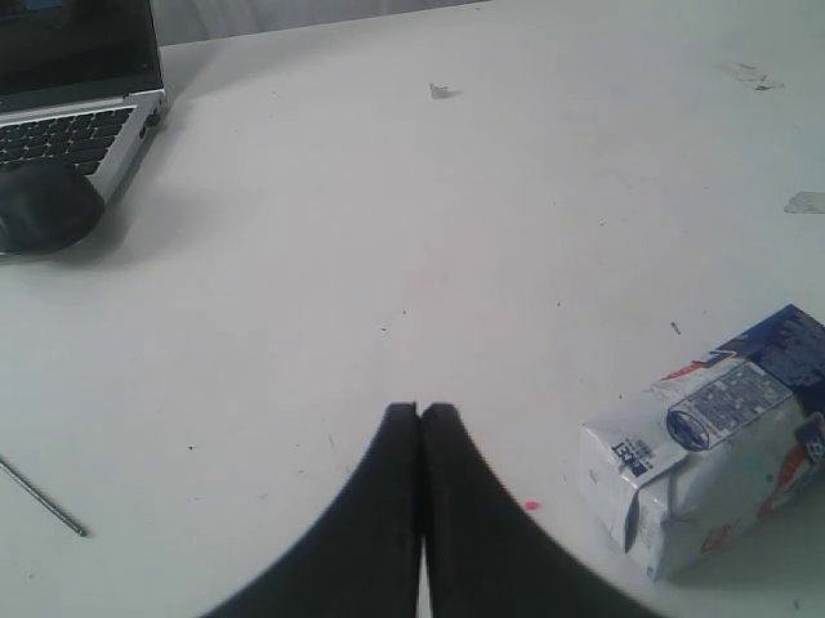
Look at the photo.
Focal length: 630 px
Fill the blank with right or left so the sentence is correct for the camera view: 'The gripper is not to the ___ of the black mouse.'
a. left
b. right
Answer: a. left
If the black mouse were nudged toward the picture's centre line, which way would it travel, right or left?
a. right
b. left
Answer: a. right
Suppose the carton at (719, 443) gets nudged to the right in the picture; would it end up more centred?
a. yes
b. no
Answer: b. no
